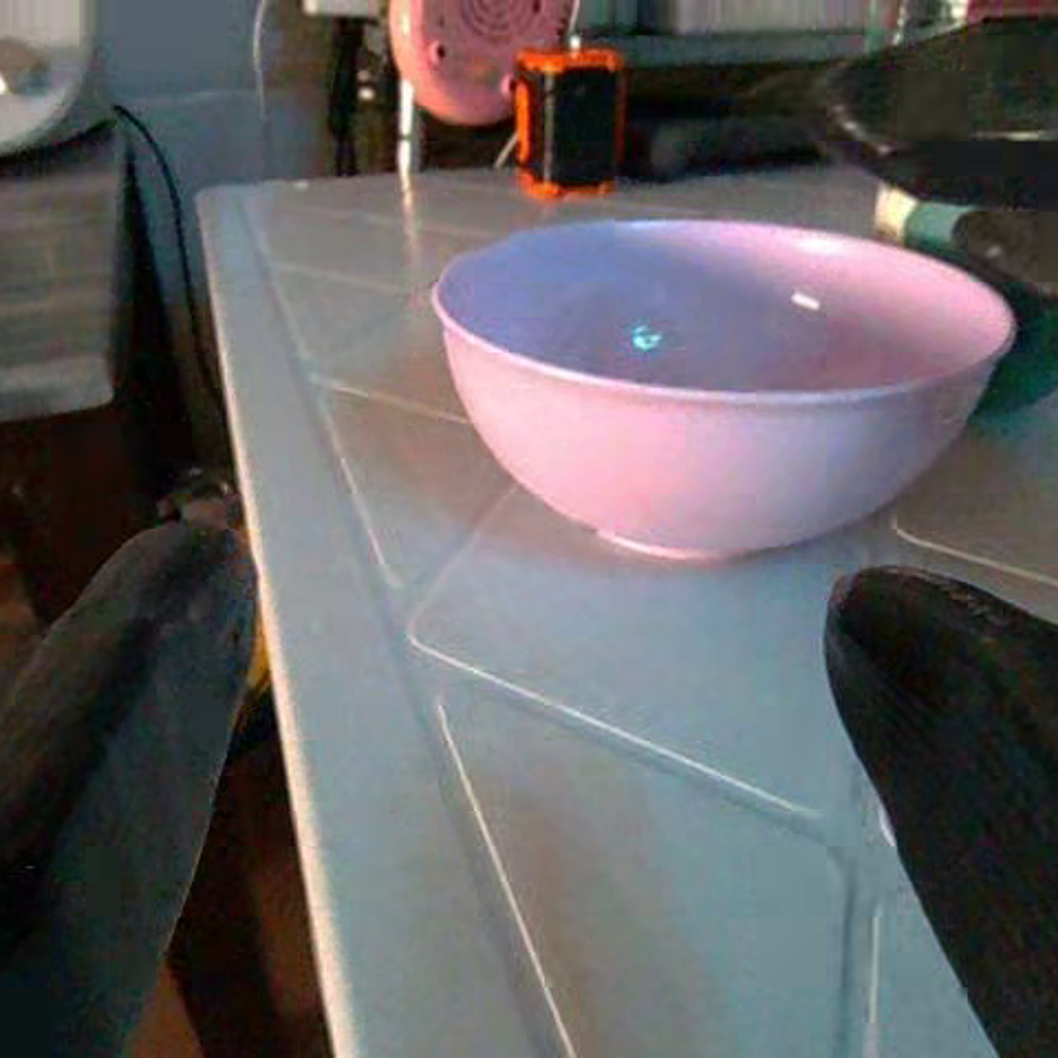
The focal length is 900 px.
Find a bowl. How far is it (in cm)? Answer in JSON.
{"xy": [666, 430], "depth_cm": 18.6}
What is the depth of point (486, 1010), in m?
0.13
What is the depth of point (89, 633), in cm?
7.2
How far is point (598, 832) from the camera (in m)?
0.16
